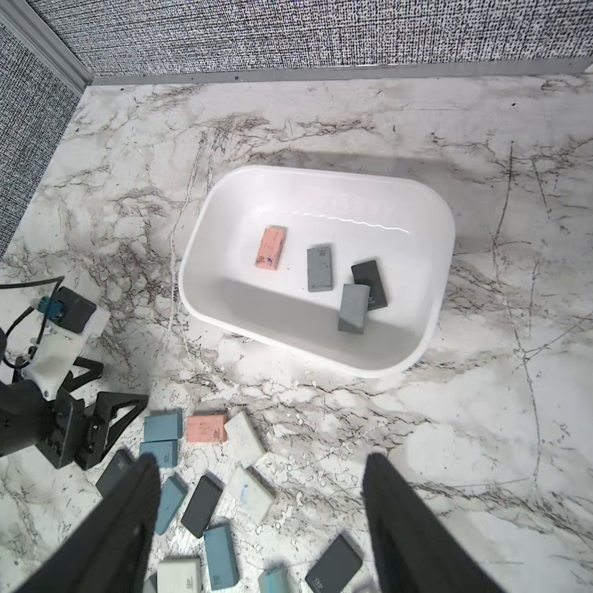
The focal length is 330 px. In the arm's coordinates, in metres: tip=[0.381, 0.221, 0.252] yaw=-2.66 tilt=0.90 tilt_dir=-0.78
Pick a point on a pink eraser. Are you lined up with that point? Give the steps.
Pink eraser: at (273, 239)
Going straight down, the gripper lands at: (356, 447)
Error right in the image ≈ -0.075 m
Error up in the image ≈ 0.205 m
Image right, in the arm's axes = (cos(yaw), sin(yaw)) = (cos(-2.66), sin(-2.66)) = (-0.886, -0.463)
Image up, in the arm's axes = (-sin(yaw), cos(yaw)) = (0.463, -0.886)
Move = error right × image right + error up × image up = -0.075 × (-0.886, -0.463) + 0.205 × (0.463, -0.886) = (0.161, -0.147) m
Target = tip + move = (0.381, 0.221) + (0.161, -0.147) = (0.542, 0.074) m
Distance to move = √(0.161² + (-0.147)²) = 0.218 m
Lined up (within 0.02 m)? 0.218 ≥ 0.02, so no
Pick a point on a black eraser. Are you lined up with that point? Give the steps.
Black eraser: at (365, 273)
Going straight down, the gripper lands at: (356, 447)
Error right in the image ≈ 0.024 m
Error up in the image ≈ 0.151 m
Image right, in the arm's axes = (cos(yaw), sin(yaw)) = (cos(-2.66), sin(-2.66)) = (-0.886, -0.463)
Image up, in the arm's axes = (-sin(yaw), cos(yaw)) = (0.463, -0.886)
Move = error right × image right + error up × image up = 0.024 × (-0.886, -0.463) + 0.151 × (0.463, -0.886) = (0.049, -0.145) m
Target = tip + move = (0.381, 0.221) + (0.049, -0.145) = (0.430, 0.076) m
Distance to move = √(0.049² + (-0.145)²) = 0.153 m
Lined up (within 0.02 m)? 0.153 ≥ 0.02, so no
